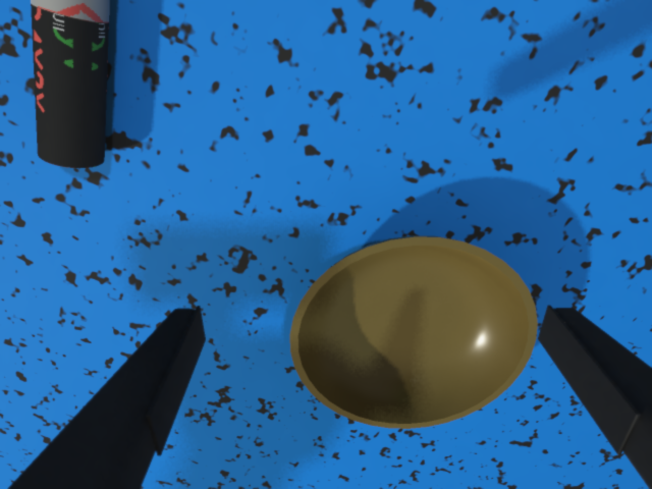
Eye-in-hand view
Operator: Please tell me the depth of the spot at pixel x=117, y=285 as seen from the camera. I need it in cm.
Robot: The camera is 16.6cm from the spot at pixel x=117, y=285.
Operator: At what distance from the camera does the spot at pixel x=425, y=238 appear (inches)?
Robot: Roughly 5.1in.
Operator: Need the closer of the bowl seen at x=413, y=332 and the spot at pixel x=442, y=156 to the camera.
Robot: The spot at pixel x=442, y=156 is nearer.
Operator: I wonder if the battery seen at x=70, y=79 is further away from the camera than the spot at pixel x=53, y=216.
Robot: no
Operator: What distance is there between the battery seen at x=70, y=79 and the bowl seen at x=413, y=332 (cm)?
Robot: Around 14.5cm.
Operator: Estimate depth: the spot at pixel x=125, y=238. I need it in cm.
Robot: Its depth is about 15.6cm.
